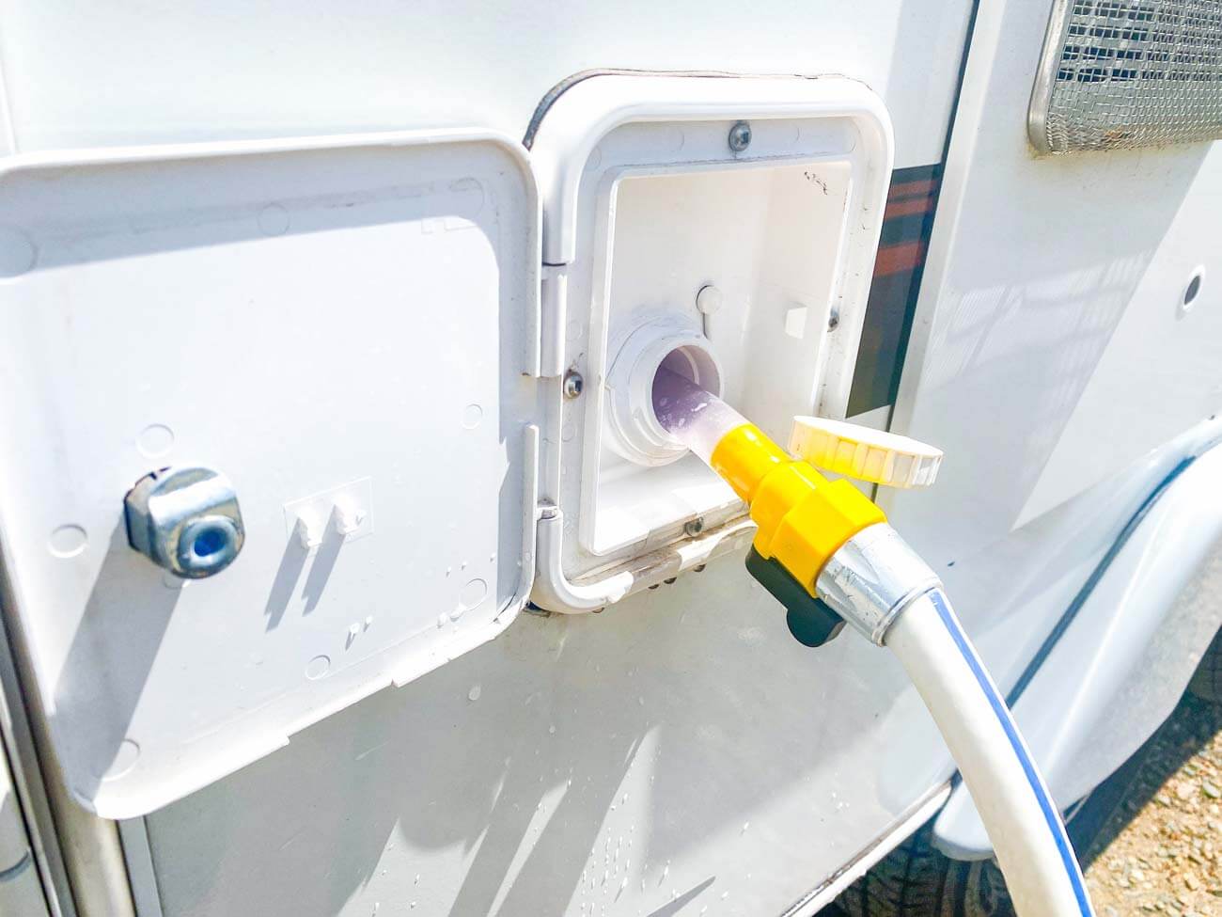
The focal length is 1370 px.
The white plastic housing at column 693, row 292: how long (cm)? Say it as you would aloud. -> Twenty centimetres
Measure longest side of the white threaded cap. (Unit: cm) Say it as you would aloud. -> Five centimetres
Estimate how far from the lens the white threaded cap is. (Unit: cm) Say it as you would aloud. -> Forty-seven centimetres
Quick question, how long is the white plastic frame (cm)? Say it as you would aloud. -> Eighteen centimetres
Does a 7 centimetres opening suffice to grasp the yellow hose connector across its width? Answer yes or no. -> Yes
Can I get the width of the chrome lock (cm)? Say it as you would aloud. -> Three centimetres
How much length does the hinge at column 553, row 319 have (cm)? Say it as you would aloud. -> Three centimetres
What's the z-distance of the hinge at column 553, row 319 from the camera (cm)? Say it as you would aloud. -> Forty centimetres
